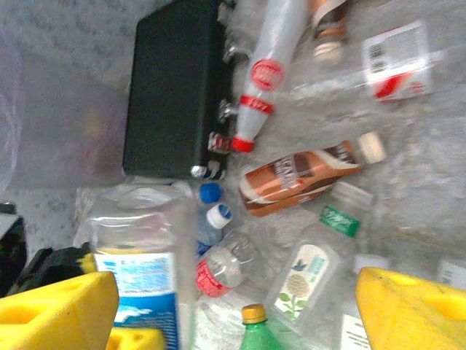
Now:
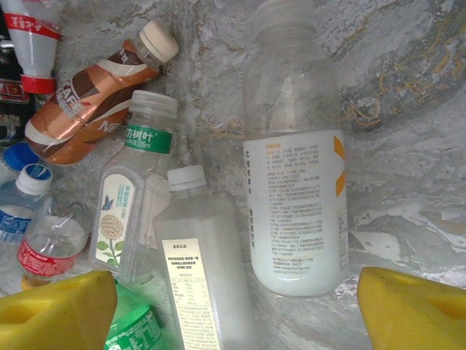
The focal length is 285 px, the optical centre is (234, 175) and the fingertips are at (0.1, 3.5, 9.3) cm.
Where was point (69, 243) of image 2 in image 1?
[234, 276]
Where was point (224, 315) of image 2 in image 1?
out of view
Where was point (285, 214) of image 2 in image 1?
out of view
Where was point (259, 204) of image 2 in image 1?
out of view
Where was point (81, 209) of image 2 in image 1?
[256, 254]
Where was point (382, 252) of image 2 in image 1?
out of view
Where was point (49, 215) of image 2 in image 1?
[234, 251]
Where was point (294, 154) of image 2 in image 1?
out of view
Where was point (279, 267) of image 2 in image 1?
out of view
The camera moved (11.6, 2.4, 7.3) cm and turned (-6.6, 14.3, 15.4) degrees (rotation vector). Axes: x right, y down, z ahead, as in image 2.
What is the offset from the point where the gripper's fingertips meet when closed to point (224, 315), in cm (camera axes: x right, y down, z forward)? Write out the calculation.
Same point in image 1: out of view, so can't triangulate
Depth by eye ≈ 21.8 cm
Right of the camera = (x − centre x) × depth ÷ focal length = (224 − 234) × 21.8 ÷ 285 = -0.8 cm
Down from the camera = (y − centre y) × depth ÷ focal length = (315 − 175) × 21.8 ÷ 285 = 10.7 cm
Offset = (right, down, depth) − fingertips = (-0.8, 10.7, 21.8) − (0.1, 3.5, 9.3) = (-0.9, 7.2, 12.5) cm
If I closed now, would that point be between the fingertips? no
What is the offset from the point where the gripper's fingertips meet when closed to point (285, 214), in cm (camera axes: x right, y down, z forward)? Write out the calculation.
Same point in image 1: out of view, so can't triangulate
Depth by eye ≈ 16.9 cm
Right of the camera = (x − centre x) × depth ÷ focal length = (285 − 234) × 16.9 ÷ 285 = 3.0 cm
Down from the camera = (y − centre y) × depth ÷ focal length = (214 − 175) × 16.9 ÷ 285 = 2.3 cm
Offset = (right, down, depth) − fingertips = (3.0, 2.3, 16.9) − (0.1, 3.5, 9.3) = (2.9, -1.2, 7.6) cm
If I closed now, would that point be between the fingertips? no
